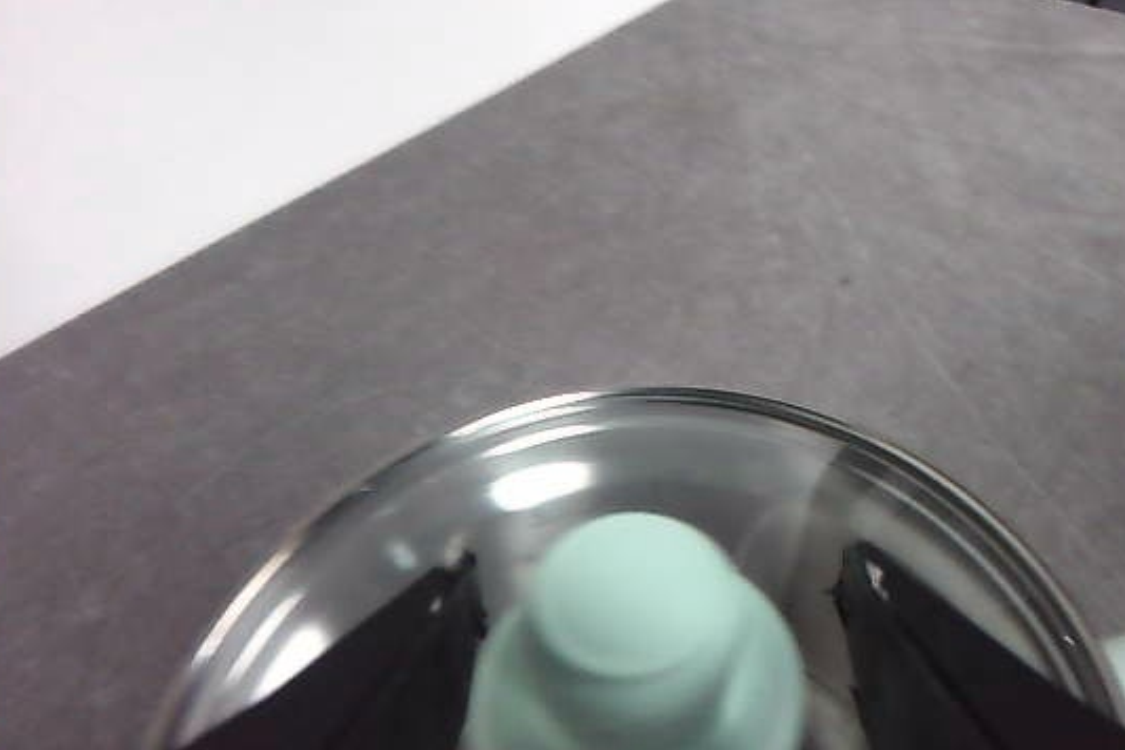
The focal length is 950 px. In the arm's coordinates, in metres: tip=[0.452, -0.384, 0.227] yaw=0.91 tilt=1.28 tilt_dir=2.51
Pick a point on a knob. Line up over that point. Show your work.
Knob: at (637, 687)
Where the gripper would land: (664, 554)
Offset right in the picture ~ -0.004 m
Offset up in the picture ~ -0.017 m
Picture right, in the arm's axes = (cos(yaw), sin(yaw)) = (cos(0.91), sin(0.91)) = (0.614, 0.790)
Picture up, in the arm's axes = (-sin(yaw), cos(yaw)) = (-0.790, 0.614)
Move = offset right * picture right + offset up * picture up = -0.004 * (0.614, 0.790) + (-0.017) * (-0.790, 0.614) = (0.011, -0.014) m
Target = tip + move = (0.452, -0.384) + (0.011, -0.014) = (0.463, -0.398) m
Distance to move = sqrt(0.011**2 + (-0.014)**2) = 0.018 m
Lined up to begin with (within 0.02 m)? 0.018 < 0.02, so yes
